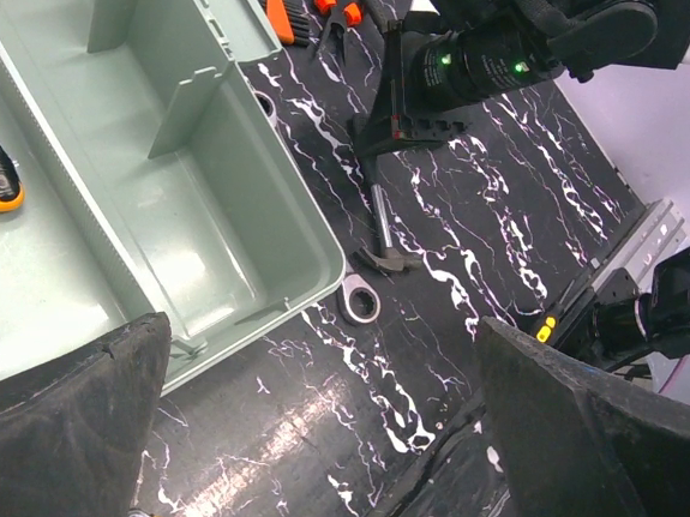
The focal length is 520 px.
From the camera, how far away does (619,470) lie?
0.08 metres

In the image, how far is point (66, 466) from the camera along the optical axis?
0.298ft

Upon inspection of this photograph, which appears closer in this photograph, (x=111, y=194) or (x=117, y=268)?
(x=117, y=268)

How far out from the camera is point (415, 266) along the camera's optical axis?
19.87 inches

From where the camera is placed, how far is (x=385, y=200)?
515mm

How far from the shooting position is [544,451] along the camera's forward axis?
10.3cm

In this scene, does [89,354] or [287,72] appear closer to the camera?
[89,354]

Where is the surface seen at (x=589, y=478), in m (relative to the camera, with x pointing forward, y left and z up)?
(0.086, -0.040, -0.036)

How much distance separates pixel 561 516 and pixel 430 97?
0.37 metres

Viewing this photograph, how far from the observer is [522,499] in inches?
4.52

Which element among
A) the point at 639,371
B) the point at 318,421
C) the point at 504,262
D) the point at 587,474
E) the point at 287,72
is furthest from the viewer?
the point at 639,371

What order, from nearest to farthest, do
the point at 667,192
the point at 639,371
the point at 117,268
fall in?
the point at 117,268 < the point at 639,371 < the point at 667,192

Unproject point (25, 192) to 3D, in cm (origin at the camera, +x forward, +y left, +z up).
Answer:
(23.5, 14.9, 3.1)

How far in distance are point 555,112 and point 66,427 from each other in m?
0.74

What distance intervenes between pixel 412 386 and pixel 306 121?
0.874ft

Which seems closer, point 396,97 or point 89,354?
point 89,354

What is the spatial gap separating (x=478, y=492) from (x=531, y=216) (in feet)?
1.04

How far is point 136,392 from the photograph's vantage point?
12.4cm

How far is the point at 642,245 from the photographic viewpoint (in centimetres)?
71.3

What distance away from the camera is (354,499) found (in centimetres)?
40.4

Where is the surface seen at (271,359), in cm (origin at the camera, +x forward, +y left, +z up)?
(40.8, 5.8, -8.0)

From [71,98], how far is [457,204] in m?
0.38

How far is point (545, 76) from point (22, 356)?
34.3 cm
